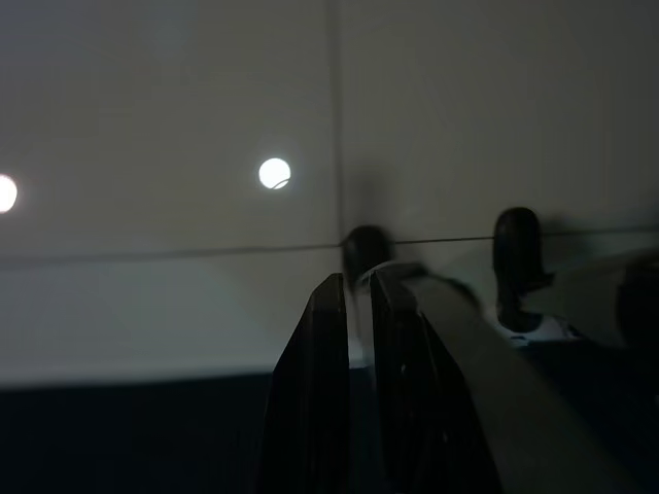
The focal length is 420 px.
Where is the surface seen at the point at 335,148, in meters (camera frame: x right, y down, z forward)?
(0.003, -0.140, 0.604)

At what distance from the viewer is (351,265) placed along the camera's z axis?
59.8cm

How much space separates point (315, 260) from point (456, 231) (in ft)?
0.714

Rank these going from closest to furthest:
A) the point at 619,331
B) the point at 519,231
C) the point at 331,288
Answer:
the point at 331,288 < the point at 619,331 < the point at 519,231

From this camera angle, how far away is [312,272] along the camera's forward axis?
628 millimetres

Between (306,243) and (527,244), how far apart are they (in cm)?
31.7

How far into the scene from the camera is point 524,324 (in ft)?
2.008

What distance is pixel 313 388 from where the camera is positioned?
7.0cm

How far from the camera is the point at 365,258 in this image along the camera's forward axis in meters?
0.588

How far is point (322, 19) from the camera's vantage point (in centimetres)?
57.4

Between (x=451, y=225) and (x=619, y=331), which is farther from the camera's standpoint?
(x=451, y=225)

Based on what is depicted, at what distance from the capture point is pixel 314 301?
9.0cm

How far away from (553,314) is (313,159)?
37.5 centimetres

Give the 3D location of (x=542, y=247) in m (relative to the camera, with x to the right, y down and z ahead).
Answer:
(0.318, 0.002, 0.637)

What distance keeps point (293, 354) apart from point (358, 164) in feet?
1.820

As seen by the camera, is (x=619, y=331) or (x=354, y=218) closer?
(x=619, y=331)

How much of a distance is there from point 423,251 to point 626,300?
0.306 m

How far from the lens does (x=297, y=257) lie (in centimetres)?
62.6

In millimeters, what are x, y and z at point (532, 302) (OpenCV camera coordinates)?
(267, 75, 560)

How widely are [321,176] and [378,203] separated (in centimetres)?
9.3

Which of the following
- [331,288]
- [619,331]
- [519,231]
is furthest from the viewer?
[519,231]

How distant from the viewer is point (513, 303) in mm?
602
